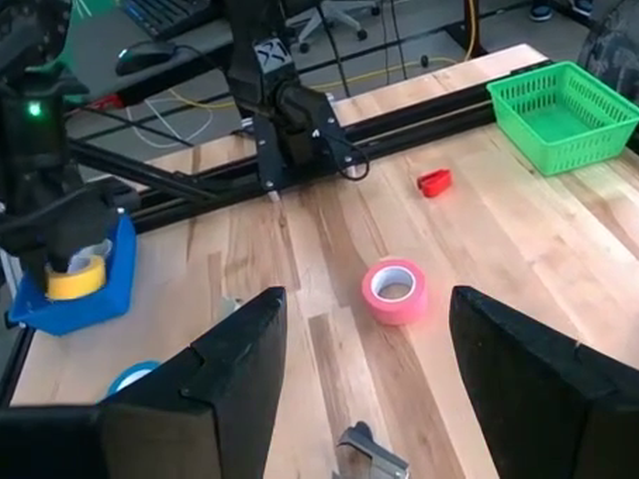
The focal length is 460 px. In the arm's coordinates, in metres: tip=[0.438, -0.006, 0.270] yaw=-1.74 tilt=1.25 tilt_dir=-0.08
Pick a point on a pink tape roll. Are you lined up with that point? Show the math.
Pink tape roll: pixel (394, 272)
Spot straight below the gripper: below the image
Offset right in the image ≈ -0.012 m
Offset up in the image ≈ 0.246 m
Image right, in the arm's axes = (cos(yaw), sin(yaw)) = (cos(-1.74), sin(-1.74)) = (-0.168, -0.986)
Image up, in the arm's axes = (-sin(yaw), cos(yaw)) = (0.986, -0.168)
Move = offset right * image right + offset up * image up = -0.012 * (-0.168, -0.986) + 0.246 * (0.986, -0.168) = (0.245, -0.029) m
Goal = tip + move = (0.438, -0.006) + (0.245, -0.029) = (0.683, -0.035) m
Length of the move = sqrt(0.245^2 + (-0.029)^2) = 0.247 m
Lined up (within 0.02 m)? 0.247 >= 0.02, so no
